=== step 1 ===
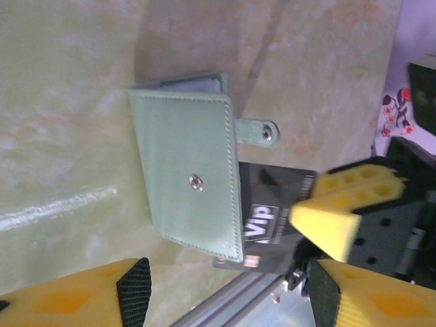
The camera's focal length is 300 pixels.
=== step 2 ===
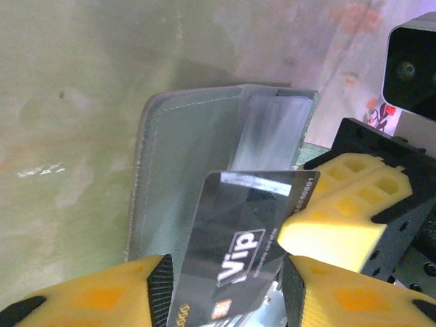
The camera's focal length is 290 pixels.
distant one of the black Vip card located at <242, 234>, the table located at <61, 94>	The black Vip card
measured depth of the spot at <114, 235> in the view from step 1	204 mm
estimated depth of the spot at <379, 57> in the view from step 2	392 mm
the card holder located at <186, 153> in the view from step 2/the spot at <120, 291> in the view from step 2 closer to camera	The spot at <120, 291> in the view from step 2
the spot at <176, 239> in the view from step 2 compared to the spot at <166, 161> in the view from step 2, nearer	The spot at <166, 161> in the view from step 2
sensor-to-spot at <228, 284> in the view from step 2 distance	128 mm
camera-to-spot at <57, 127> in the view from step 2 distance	70 mm
